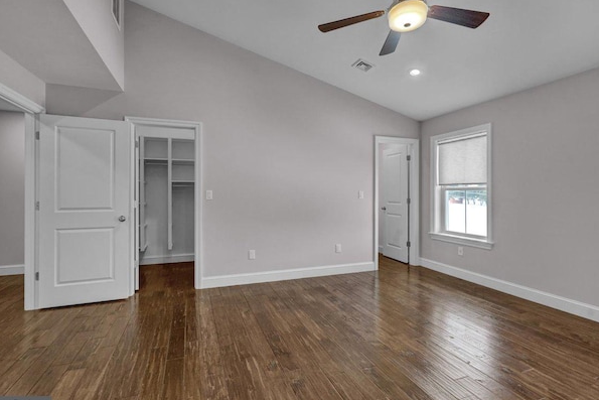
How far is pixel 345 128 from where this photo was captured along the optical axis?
484 cm

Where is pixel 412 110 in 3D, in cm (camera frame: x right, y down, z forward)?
(180, -142, 493)

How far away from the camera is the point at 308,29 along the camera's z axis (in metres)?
3.55

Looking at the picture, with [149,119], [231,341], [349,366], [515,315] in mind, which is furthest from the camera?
[149,119]

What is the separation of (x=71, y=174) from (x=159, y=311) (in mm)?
1775

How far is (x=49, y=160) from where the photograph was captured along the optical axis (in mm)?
3368

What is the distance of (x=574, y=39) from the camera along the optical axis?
2.71 meters

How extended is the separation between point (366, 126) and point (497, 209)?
220cm

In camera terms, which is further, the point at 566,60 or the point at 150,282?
the point at 150,282

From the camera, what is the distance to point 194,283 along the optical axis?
13.8ft

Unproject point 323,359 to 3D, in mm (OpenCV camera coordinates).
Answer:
(183, 1191, 2308)

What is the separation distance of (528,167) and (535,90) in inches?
34.9

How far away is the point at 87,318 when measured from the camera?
10.2 feet

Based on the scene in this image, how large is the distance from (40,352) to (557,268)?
4935 mm

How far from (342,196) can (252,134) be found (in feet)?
5.48

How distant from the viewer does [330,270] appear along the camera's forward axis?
473 centimetres

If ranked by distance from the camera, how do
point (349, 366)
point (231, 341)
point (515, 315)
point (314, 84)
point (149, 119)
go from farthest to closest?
point (314, 84)
point (149, 119)
point (515, 315)
point (231, 341)
point (349, 366)

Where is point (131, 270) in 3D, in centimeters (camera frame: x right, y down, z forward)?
(-200, 84, 372)

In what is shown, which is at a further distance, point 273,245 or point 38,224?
point 273,245

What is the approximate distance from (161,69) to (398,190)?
4209 mm

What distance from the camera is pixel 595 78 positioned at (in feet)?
9.88

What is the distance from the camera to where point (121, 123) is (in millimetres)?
3632

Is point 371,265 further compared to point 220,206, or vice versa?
point 371,265
